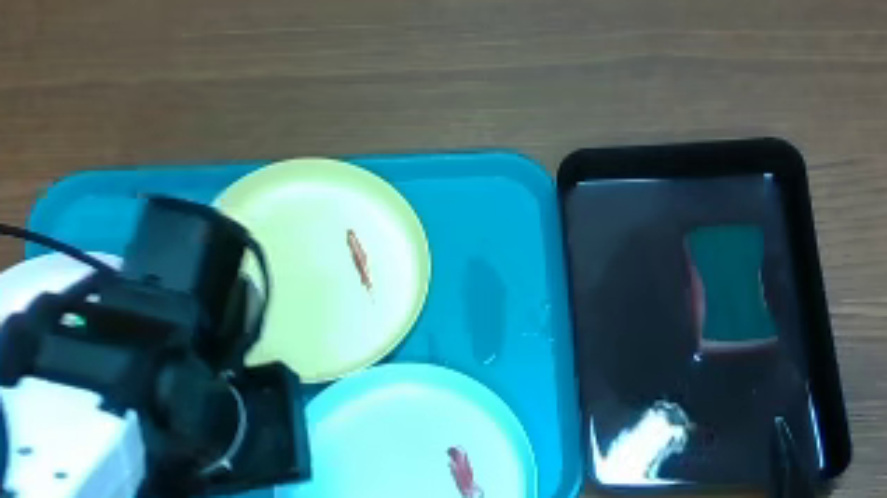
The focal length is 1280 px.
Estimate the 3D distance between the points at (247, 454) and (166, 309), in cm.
13.1
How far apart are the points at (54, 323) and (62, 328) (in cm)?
0.5
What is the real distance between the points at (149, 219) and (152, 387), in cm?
11.1
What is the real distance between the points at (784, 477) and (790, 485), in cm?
0.8
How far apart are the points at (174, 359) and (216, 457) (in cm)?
13.9
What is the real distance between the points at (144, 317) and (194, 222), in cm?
7.8
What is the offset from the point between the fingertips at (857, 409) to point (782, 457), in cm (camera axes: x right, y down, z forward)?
-5.1, 2.6, -2.4
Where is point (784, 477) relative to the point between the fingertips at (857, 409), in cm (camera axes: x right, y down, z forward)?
-5.3, 3.6, -3.4
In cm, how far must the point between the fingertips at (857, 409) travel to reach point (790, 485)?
7.7
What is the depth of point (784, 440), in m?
0.728
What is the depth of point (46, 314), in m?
0.560
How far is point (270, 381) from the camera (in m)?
0.726
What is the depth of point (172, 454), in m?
0.654
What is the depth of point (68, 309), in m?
0.564
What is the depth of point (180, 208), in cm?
62.8
